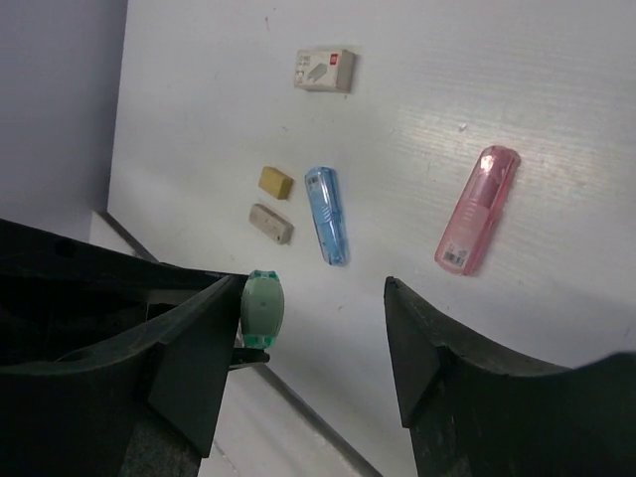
Distance of the pink case located at <477, 209> from the lens? Answer: 9.7 inches
Estimate how far the eraser blocks located at <270, 224> lies from the table located at <556, 99> in the physical scene. Answer: 10.0 inches
Estimate the distance from the camera to the table located at <556, 99>. Answer: 8.7 inches
Is it the blue capsule located at <327, 215> or the eraser blocks located at <270, 224> that's closer to the camera? Answer: the blue capsule
Which lies at a shorter distance from the camera: the spot at <535, 367> or the spot at <559, 189>? Answer: the spot at <535, 367>
What depth would a depth sensor at the camera report for the spot at <297, 114>? Answer: 14.3 inches
Depth reading at the spot at <33, 149>? Answer: 24.8 inches
